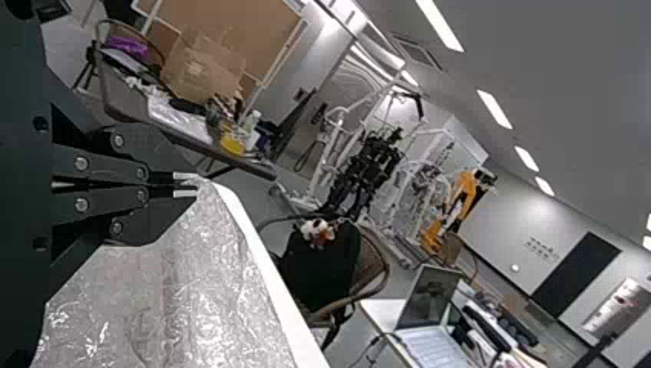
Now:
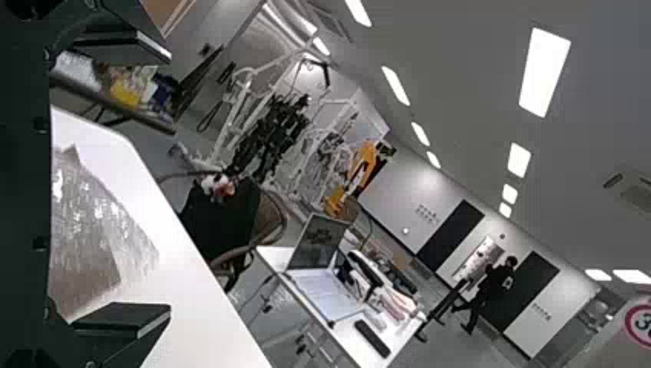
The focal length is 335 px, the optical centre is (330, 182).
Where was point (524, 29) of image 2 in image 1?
out of view
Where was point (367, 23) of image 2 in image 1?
[459, 49]
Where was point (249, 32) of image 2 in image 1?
[339, 74]
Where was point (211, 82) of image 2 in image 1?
[305, 123]
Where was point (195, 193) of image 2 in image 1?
[295, 239]
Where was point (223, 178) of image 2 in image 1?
[322, 223]
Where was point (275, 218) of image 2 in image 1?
[376, 263]
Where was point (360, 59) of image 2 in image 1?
[451, 85]
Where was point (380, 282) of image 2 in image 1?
[506, 346]
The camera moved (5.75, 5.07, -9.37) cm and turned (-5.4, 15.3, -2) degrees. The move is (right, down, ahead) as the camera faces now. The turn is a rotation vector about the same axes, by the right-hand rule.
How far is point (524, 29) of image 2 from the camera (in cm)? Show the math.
In image 1: out of view, so can't triangulate
Estimated depth: about 250.9 cm
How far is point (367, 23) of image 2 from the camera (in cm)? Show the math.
In image 1: (459, 49)
Lens distortion: small
Corrected for the turn = (459, 49) rotated by (5.4, -15.3, 2) degrees = (372, 24)
Shift in x = 372 - 367 = 5 px, too small to triangulate
Estimated depth: about 444.1 cm
